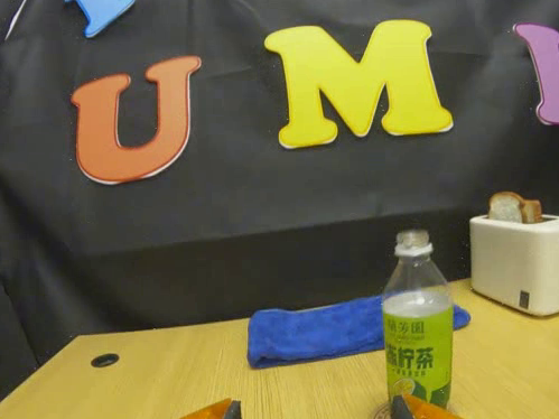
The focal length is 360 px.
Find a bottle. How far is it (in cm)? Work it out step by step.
Location: (416, 294)
Edges: (383, 318), (452, 318)
Size in the image = 452 - 383 = 69 px
True size: about 5.1 cm
Distance from the camera = focal length * true size / size in the image = 360 * 5.1 / 69 = 26.6 cm
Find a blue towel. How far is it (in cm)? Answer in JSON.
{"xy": [336, 331], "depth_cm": 52.9}
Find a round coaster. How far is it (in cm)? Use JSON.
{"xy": [381, 415], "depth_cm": 32.2}
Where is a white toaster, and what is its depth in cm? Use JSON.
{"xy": [524, 254], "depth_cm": 46.3}
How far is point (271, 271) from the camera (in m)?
0.66
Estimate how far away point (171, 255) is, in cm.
65.4
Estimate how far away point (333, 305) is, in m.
0.63
